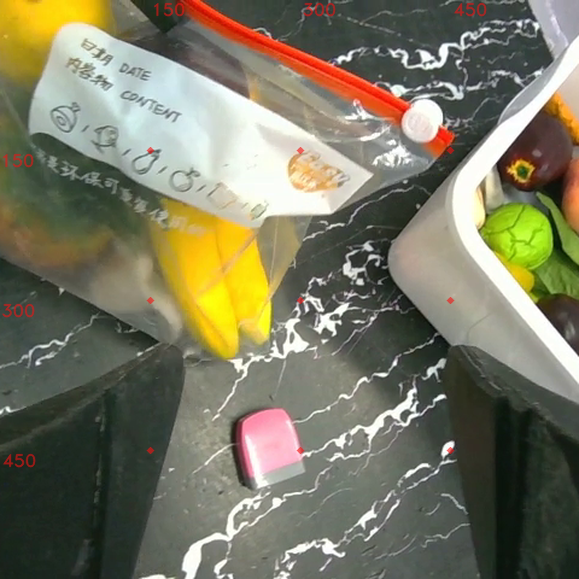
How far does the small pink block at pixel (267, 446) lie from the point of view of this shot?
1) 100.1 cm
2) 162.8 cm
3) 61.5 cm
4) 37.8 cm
4) 37.8 cm
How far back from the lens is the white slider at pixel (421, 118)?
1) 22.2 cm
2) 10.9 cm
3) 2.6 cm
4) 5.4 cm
1) 22.2 cm
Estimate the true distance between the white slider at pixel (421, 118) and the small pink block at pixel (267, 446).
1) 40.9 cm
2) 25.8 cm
2) 25.8 cm
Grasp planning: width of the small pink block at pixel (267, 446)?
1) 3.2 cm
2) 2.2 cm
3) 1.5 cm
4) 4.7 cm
4) 4.7 cm
